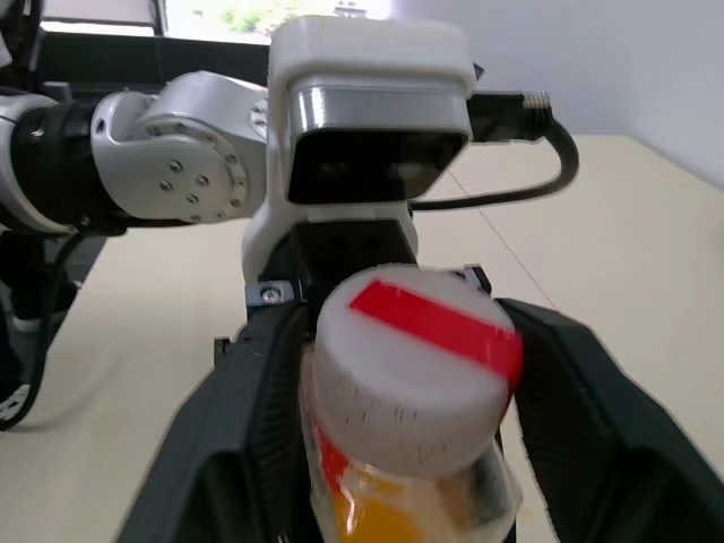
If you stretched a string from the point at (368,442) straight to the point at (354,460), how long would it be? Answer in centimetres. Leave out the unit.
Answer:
0.9
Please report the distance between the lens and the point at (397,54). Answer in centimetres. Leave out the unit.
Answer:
9.3
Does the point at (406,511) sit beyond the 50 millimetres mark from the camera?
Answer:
yes
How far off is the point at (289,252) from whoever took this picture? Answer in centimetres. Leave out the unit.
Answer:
13.4
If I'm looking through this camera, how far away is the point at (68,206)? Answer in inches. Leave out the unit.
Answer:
8.1
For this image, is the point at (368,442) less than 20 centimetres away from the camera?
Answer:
yes
